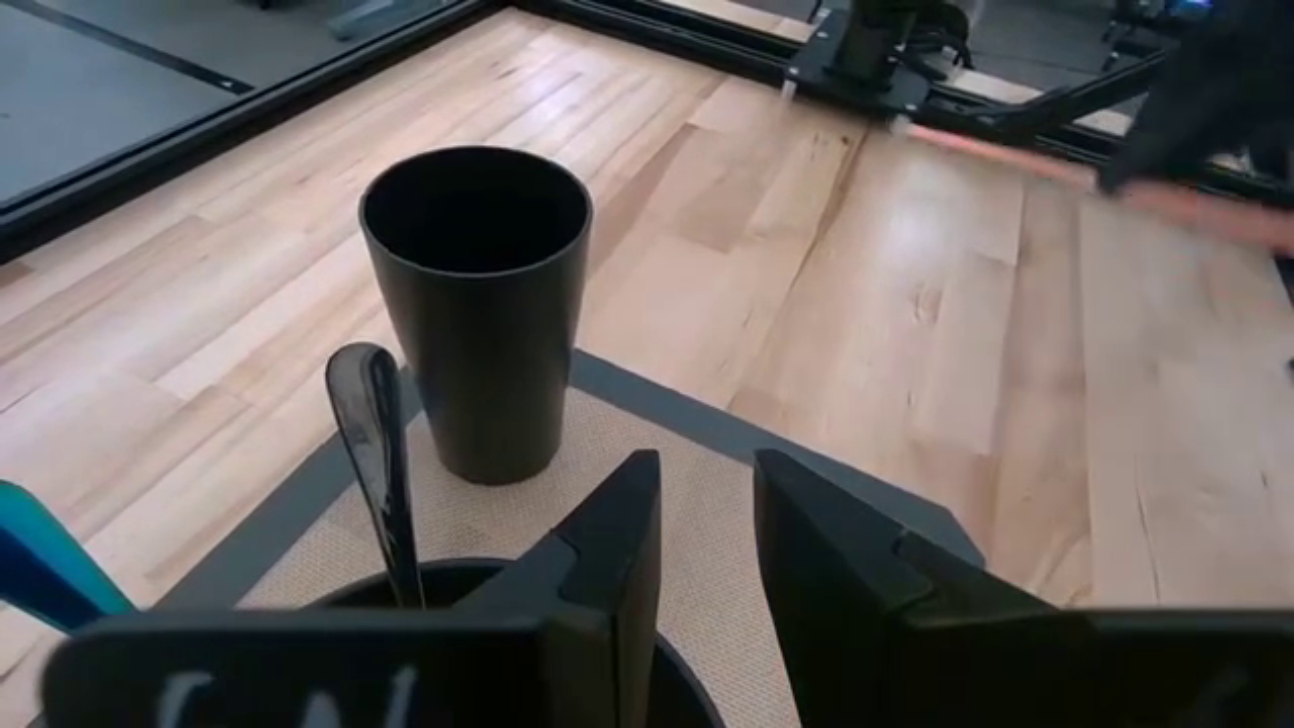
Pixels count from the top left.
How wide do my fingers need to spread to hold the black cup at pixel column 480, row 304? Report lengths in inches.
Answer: 2.7
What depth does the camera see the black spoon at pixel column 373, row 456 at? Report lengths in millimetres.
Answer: 186
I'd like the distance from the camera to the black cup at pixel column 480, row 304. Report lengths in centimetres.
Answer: 20.9
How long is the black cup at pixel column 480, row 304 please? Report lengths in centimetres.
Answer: 13.9
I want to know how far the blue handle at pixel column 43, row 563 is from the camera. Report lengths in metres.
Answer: 0.150
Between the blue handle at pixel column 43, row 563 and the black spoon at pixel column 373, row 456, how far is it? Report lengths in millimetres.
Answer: 74
